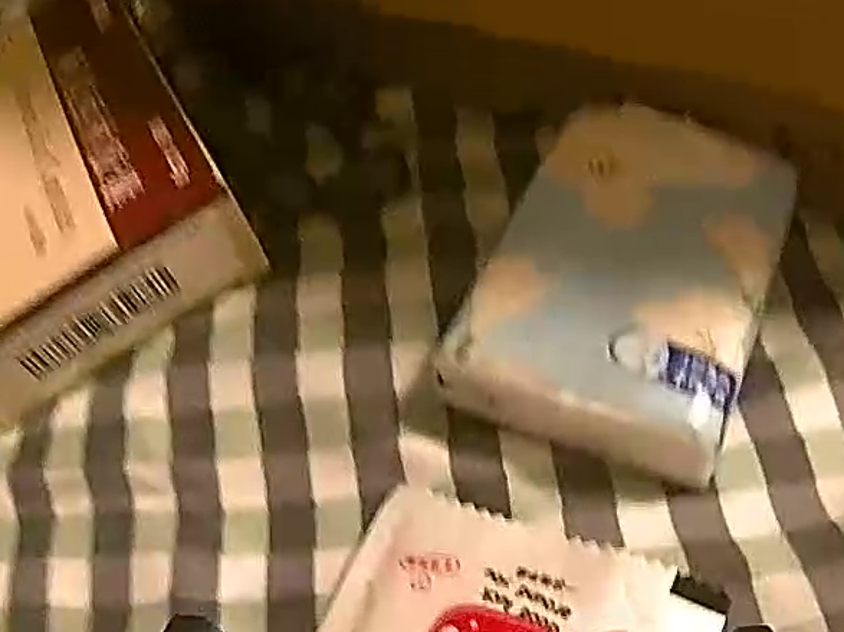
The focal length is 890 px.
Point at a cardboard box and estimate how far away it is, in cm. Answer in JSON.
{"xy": [62, 207], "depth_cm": 16.7}
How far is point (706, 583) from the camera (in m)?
0.146
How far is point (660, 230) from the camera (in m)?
0.164
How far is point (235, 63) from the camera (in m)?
0.219
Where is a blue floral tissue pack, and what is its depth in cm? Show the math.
Location: (606, 325)
Opposite edges: (500, 241), (756, 327)
Span in the image = sqrt((756 - 500)**2 + (327 - 241)**2) = 270 px
Physical span ~ 5.1 cm
Depth = focal length * physical span / span in the image = 890 * 5.1 / 270 = 16.8 cm
